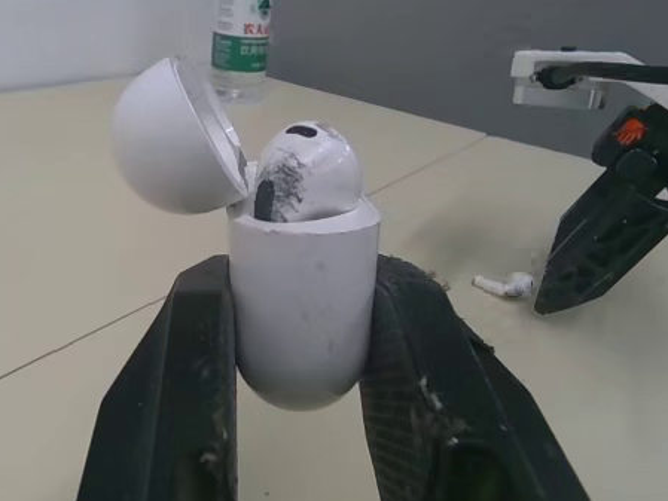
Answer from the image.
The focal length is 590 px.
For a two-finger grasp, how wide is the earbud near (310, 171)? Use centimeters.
1.3 centimeters

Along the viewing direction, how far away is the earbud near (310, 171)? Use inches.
2.9 inches

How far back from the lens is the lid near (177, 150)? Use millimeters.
75 millimeters

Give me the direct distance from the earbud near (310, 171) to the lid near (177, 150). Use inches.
0.7 inches

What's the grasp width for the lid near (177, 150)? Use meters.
0.016 meters

